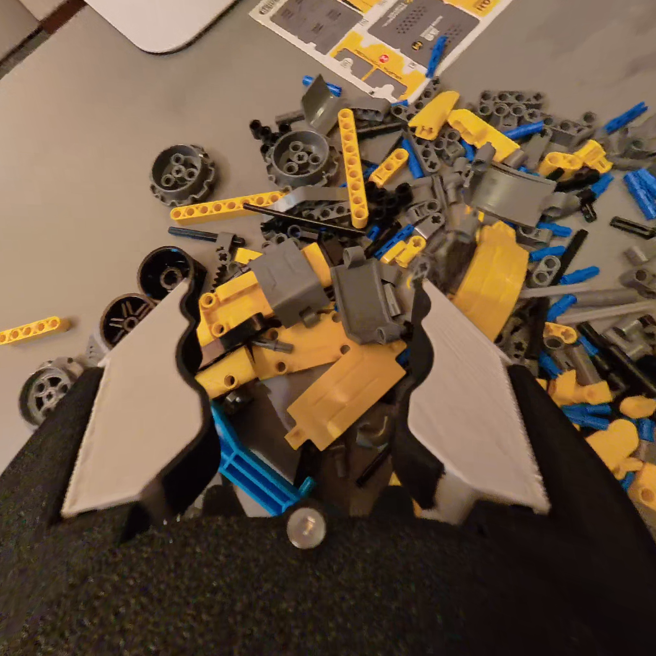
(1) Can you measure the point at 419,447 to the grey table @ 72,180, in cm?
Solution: approximately 25 centimetres
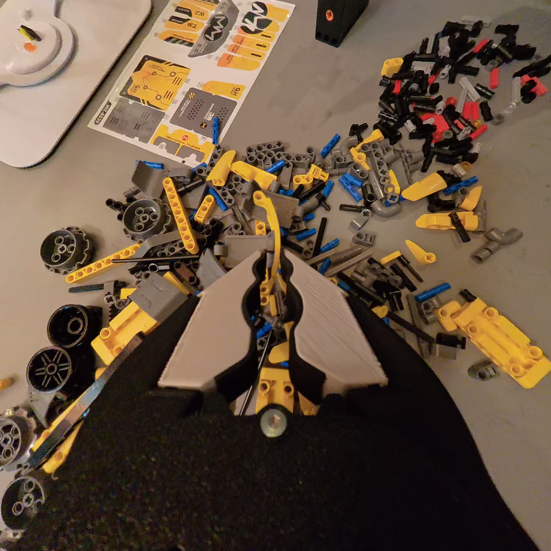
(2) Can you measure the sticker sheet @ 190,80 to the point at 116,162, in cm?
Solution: approximately 10 centimetres
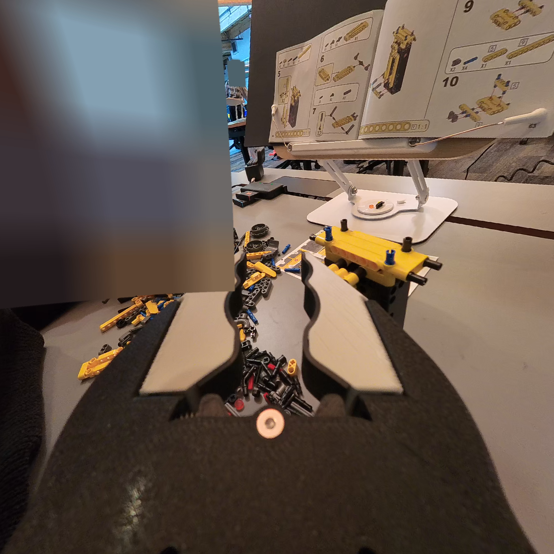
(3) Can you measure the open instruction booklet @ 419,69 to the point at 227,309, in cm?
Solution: approximately 31 centimetres
